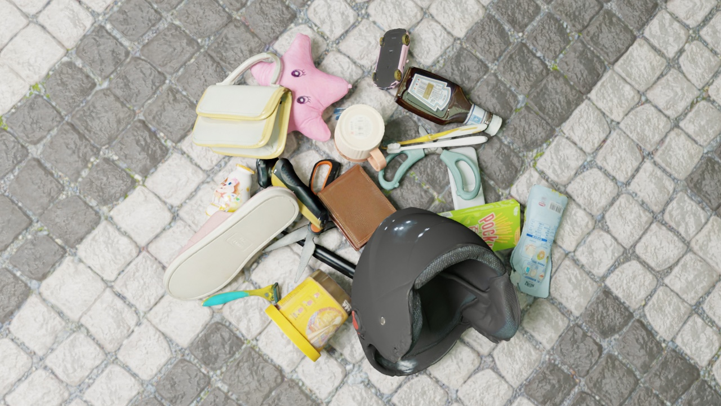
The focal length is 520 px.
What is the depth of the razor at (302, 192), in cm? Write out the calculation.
Edges: (256, 162), (329, 214)
True size across the line of sight ≈ 15.1 cm
Size in pixels = sqrt((329 - 256)^2 + (214 - 162)^2) = 90 px
Depth = focal length * true size / size in pixels = 520 * 15.1 / 90 = 87.2 cm
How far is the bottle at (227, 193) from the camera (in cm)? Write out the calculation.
Edges: (250, 168), (209, 216)
True size across the line of sight ≈ 10.8 cm
Size in pixels = sqrt((250 - 209)^2 + (216 - 168)^2) = 63 px
Depth = focal length * true size / size in pixels = 520 * 10.8 / 63 = 89.1 cm
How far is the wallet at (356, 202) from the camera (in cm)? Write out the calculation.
Edges: (326, 185), (369, 239)
True size across the line of sight ≈ 11.9 cm
Size in pixels = sqrt((369 - 326)^2 + (239 - 185)^2) = 69 px
Depth = focal length * true size / size in pixels = 520 * 11.9 / 69 = 89.7 cm
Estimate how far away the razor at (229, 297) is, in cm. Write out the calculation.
Edges: (201, 305), (279, 290)
True size across the line of sight ≈ 13.7 cm
Size in pixels = sqrt((279 - 201)^2 + (305 - 290)^2) = 79 px
Depth = focal length * true size / size in pixels = 520 * 13.7 / 79 = 90.2 cm
